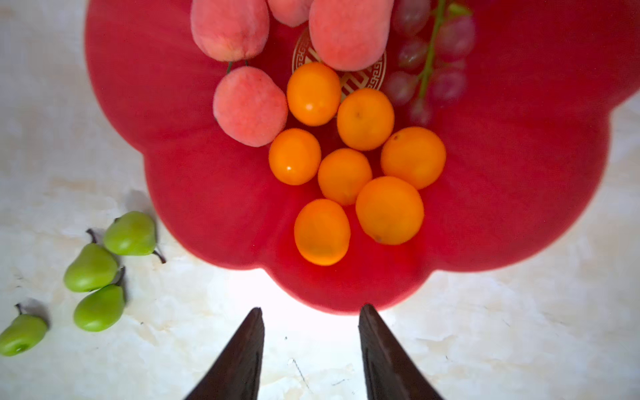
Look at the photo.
Relative to the camera, the peaches @ (346, 31) sits at a depth of 4.3 inches.
The estimated depth of the gold emblem @ (360, 80) from the camera is 5.5 inches.
The z-distance from the camera to point (288, 94) is 5.1 inches.
The z-distance from the camera to point (348, 215) is 5.1 inches.
Of point (572, 38) and point (282, 315), the one with the larger depth is point (282, 315).
distance from the peaches @ (346, 31) to the gold emblem @ (360, 80) is roughly 1.4 inches
The real-world distance between point (365, 132) and point (348, 215) is approximately 1.8 inches.
